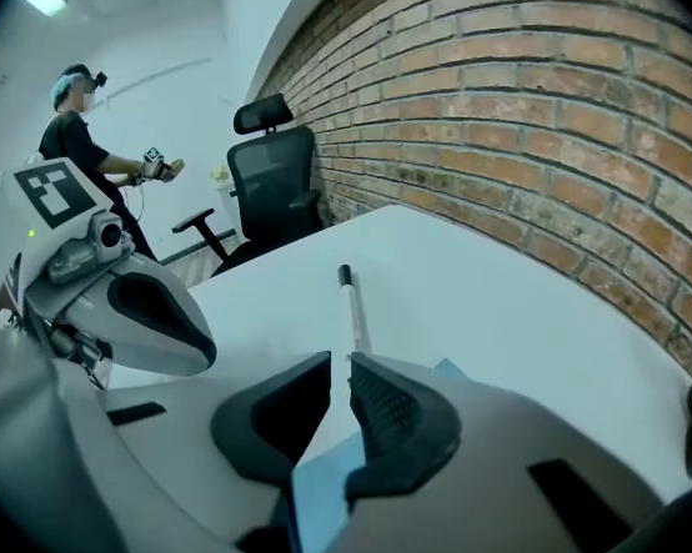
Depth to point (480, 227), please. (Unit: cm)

~37.1 cm

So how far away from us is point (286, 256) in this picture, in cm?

~29.9 cm

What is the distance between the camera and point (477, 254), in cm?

~24.6 cm

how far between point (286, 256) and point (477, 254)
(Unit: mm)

~296 mm

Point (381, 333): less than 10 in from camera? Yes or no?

yes

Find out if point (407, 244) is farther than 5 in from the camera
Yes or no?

yes

